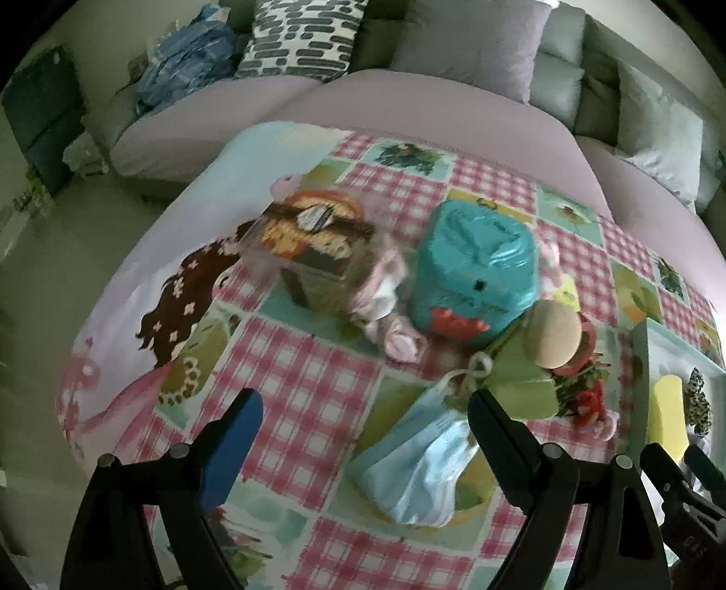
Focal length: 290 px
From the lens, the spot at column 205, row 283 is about 26 cm away.
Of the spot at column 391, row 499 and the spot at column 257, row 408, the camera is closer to the spot at column 257, row 408.
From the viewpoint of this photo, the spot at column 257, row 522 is 15 cm away.
